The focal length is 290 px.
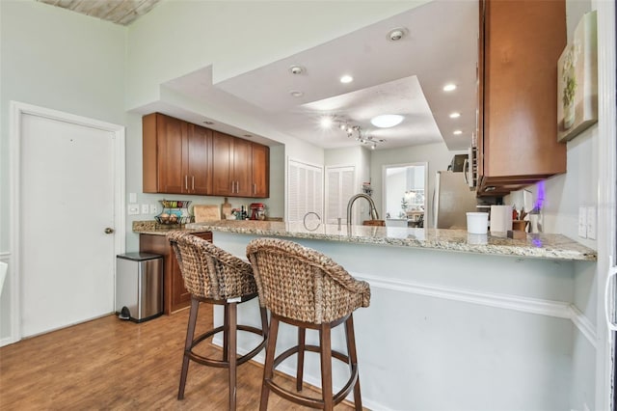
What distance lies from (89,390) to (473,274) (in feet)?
7.71

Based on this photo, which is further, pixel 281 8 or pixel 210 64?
pixel 210 64

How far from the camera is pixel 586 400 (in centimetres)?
96

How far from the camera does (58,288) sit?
283 cm

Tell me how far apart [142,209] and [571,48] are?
3.87m

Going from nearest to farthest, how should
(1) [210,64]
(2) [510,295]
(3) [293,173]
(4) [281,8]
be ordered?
(2) [510,295], (4) [281,8], (1) [210,64], (3) [293,173]

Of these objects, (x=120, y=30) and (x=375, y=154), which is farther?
(x=375, y=154)

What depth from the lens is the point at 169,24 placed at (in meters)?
2.99

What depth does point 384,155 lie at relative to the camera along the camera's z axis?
262 inches

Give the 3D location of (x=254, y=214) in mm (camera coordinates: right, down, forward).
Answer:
(-943, 161, 5070)

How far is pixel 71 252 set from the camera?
9.61 ft

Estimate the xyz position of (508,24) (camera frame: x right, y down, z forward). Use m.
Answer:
(0.91, -0.82, 1.30)

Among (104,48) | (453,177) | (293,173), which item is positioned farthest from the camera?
(293,173)

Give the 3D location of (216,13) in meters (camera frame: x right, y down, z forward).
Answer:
(-0.82, -1.71, 2.55)

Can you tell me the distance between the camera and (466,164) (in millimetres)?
3332

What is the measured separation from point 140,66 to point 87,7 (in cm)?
65

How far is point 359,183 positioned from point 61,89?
4.96m

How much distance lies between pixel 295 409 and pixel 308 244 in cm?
93

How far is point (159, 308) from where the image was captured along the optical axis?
308 cm

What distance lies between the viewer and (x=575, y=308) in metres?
1.07

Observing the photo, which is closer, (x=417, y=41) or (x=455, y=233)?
(x=455, y=233)

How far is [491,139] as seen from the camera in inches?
51.6

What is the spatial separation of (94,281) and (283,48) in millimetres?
3044
